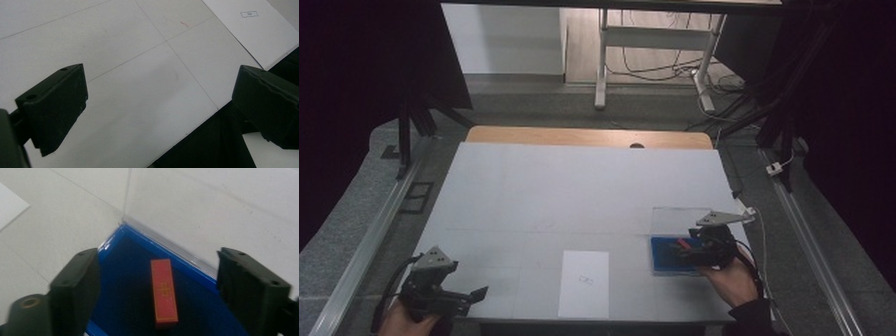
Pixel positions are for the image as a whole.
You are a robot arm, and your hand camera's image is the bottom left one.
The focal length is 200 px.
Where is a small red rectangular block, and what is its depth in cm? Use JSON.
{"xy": [164, 292], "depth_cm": 11.0}
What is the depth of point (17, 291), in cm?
16.6
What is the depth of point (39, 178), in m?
0.223
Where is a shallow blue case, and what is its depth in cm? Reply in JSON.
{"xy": [130, 273], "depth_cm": 15.0}
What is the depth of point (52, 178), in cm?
22.2
